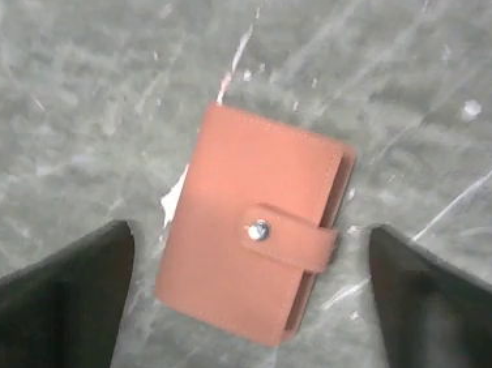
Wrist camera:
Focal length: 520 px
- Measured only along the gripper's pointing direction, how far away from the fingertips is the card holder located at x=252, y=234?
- Approximately 5.0 centimetres.
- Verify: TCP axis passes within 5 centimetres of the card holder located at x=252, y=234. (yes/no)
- No.
